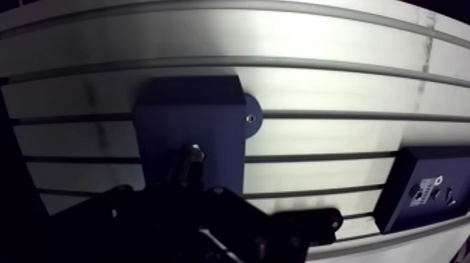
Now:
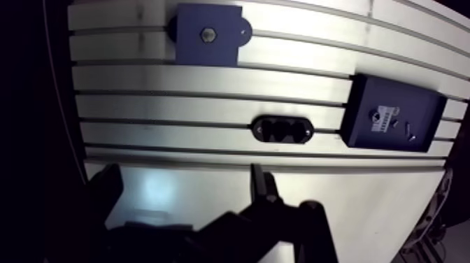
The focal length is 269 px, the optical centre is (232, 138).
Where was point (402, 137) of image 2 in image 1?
[441, 203]
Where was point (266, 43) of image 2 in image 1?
[283, 127]
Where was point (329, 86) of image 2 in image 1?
[366, 168]
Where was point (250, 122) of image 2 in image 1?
hidden
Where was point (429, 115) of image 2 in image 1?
out of view
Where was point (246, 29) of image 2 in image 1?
[254, 111]
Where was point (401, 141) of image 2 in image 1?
[439, 207]
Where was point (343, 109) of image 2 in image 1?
[379, 190]
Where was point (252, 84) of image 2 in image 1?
[263, 181]
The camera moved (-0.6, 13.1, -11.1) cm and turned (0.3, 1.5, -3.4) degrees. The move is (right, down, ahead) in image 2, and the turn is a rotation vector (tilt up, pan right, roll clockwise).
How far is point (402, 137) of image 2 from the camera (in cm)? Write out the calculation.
In image 1: (441, 203)
Lens distortion: too large to triangulate
Depth ≈ 45.1 cm
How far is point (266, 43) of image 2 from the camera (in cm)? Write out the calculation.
In image 1: (283, 127)
Lens distortion: too large to triangulate
Depth ≈ 36.9 cm
